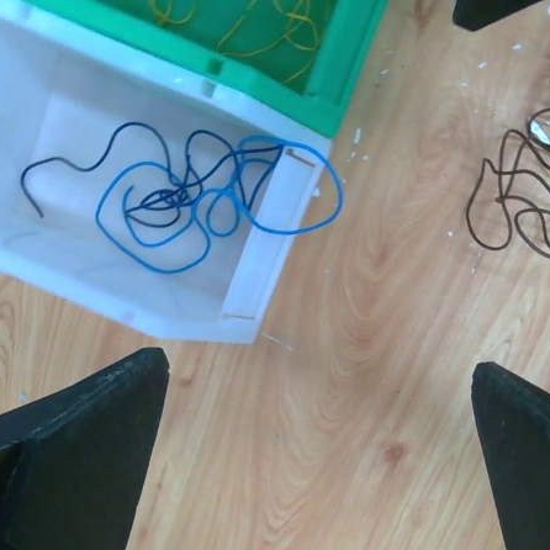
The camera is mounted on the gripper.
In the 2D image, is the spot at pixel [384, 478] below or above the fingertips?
Below
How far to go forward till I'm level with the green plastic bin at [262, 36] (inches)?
8.8 in
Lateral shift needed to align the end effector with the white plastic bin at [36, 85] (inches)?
Left by 6.4 in
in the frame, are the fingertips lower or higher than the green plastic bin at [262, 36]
Lower
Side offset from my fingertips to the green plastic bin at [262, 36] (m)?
Left by 0.036 m
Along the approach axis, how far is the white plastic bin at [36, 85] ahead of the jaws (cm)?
19.8 cm
